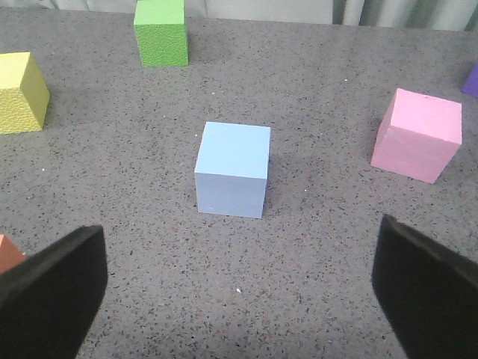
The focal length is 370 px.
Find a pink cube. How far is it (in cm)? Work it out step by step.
Location: (419, 136)
Endpoints: (410, 176), (430, 96)
Span in the image = √((430 − 410)² + (176 − 96)²) = 82 px
Real span ≈ 8.1 cm
Depth = focal length × real span ÷ span in the image = 370 × 8.1 ÷ 82 = 36.5 cm
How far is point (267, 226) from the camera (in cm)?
33.6
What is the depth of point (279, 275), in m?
0.306
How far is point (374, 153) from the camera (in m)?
0.377
